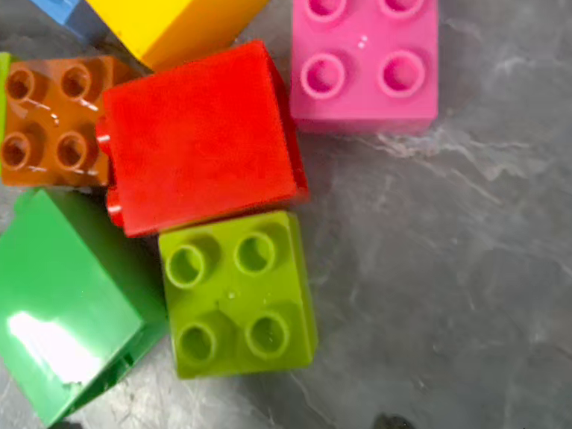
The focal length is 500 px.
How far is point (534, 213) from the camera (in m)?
0.12
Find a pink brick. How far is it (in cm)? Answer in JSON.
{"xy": [364, 19], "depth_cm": 11.2}
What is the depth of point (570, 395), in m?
0.11
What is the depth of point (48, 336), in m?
0.11
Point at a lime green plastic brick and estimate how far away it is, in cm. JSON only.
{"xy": [235, 267], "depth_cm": 11.2}
